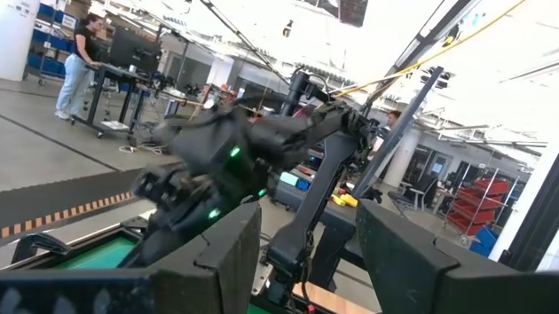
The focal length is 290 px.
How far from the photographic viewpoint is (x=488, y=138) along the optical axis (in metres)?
4.252

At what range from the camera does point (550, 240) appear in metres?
0.432

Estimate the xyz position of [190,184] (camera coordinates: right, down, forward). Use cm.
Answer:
(-9.6, 3.0, 31.0)

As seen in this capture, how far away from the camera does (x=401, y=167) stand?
4574 millimetres

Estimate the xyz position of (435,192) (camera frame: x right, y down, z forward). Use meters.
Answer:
(2.430, 0.562, 4.415)

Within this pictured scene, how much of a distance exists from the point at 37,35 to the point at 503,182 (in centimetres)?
740.3

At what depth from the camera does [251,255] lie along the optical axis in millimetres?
87

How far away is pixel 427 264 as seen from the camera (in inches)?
2.43

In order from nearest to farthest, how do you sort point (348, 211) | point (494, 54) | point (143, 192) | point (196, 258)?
point (196, 258)
point (143, 192)
point (348, 211)
point (494, 54)

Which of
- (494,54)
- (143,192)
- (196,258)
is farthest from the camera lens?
(494,54)

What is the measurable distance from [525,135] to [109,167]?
5.636 meters

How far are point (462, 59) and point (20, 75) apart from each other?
21.113 feet

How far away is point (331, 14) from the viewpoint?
4.168 m

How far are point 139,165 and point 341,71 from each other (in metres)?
3.489

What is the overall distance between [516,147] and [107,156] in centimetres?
544.9

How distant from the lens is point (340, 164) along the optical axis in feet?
1.803

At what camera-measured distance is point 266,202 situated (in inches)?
144.06

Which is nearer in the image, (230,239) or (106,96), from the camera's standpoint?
(230,239)

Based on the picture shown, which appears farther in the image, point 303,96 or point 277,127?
point 303,96

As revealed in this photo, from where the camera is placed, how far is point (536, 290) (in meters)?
0.038

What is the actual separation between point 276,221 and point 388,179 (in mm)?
2319

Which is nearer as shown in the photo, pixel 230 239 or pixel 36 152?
pixel 230 239

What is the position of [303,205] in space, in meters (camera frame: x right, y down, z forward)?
(0.047, 0.096, 0.567)
